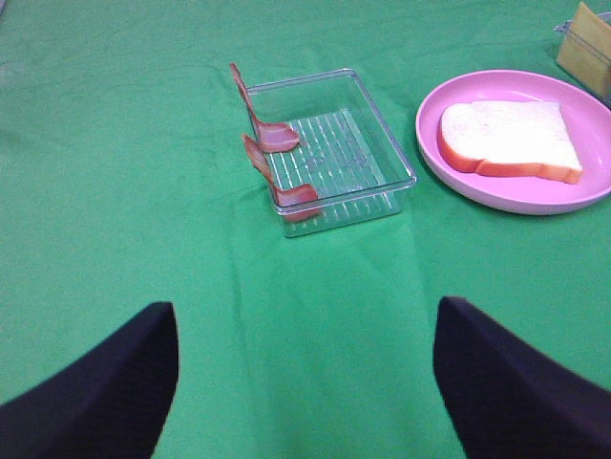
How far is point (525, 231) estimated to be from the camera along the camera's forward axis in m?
0.443

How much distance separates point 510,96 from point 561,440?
0.555 m

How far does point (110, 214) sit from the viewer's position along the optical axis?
0.479 m

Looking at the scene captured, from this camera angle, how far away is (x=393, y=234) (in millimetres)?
447

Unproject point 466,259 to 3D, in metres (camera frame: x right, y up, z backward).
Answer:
(0.147, -0.046, -0.426)

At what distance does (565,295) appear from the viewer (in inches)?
15.71

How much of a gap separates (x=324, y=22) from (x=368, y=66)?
0.134 meters

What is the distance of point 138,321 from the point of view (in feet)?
0.338

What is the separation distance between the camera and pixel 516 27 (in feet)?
2.236

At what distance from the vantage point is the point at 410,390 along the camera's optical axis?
353 millimetres

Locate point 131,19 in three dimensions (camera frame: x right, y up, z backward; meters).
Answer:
(-0.269, 0.294, -0.741)

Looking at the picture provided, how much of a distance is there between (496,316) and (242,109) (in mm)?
370

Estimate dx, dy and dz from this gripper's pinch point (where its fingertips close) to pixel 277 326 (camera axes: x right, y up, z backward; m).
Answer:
(-0.022, -0.066, -0.270)

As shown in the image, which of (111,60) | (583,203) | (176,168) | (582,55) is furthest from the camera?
(111,60)

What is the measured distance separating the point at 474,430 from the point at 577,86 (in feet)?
1.980

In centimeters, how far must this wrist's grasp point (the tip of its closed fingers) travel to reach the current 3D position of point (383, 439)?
25.4

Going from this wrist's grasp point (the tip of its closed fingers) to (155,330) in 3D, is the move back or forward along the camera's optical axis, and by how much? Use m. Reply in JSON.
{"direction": "back", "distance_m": 0.018}

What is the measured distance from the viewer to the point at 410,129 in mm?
545

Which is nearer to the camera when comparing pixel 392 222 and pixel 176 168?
pixel 392 222

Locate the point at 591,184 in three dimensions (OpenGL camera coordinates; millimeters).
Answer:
(283, 24, -468)

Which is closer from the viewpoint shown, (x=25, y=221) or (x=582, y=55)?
(x=25, y=221)

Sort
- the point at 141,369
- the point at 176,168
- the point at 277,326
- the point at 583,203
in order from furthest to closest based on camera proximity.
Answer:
1. the point at 176,168
2. the point at 583,203
3. the point at 277,326
4. the point at 141,369

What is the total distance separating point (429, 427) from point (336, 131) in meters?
0.328

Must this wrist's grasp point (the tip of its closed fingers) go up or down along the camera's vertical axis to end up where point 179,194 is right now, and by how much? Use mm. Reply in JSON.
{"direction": "up", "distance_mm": 46}

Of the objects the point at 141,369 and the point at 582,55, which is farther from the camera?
the point at 582,55

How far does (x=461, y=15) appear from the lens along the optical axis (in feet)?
2.330

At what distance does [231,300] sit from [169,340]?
0.988 feet
